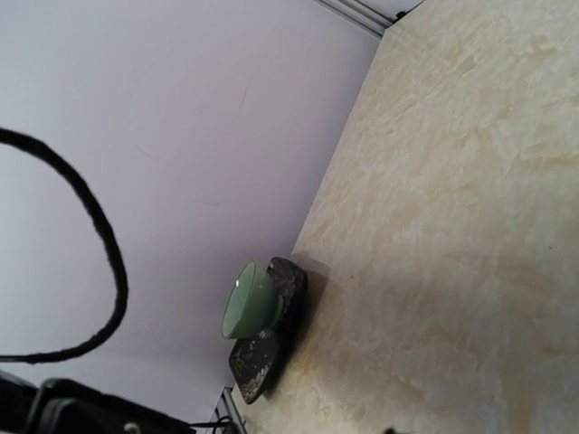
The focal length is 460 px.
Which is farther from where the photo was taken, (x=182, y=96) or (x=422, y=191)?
(x=182, y=96)

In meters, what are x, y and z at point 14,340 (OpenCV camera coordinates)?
(-0.446, 0.202, 0.680)

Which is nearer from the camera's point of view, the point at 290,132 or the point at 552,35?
the point at 552,35

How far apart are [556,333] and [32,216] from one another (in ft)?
2.376

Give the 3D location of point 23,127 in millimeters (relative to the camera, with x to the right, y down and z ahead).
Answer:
(-424, -146, 680)

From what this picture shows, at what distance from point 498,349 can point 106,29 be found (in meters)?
0.740

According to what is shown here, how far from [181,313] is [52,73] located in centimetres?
45.5

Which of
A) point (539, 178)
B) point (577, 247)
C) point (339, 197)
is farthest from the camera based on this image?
point (339, 197)

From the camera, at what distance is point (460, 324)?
1.044 ft

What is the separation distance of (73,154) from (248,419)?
493 millimetres

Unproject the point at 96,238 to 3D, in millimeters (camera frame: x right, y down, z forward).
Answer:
(-307, 34, 719)

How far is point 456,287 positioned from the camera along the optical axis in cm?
34.2

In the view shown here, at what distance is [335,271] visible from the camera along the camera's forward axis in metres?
0.568

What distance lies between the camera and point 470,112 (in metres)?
0.424

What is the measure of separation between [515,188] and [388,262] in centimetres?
16.3

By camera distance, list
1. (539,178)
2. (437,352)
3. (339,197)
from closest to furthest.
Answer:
(539,178), (437,352), (339,197)

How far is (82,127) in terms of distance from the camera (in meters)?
0.709

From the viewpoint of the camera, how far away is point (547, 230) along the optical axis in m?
0.277

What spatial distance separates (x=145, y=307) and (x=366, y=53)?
0.616 m

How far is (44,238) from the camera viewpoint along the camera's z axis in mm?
694

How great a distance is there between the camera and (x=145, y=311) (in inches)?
29.37

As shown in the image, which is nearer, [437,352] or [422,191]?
[437,352]

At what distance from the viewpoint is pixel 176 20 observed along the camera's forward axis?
2.461 ft
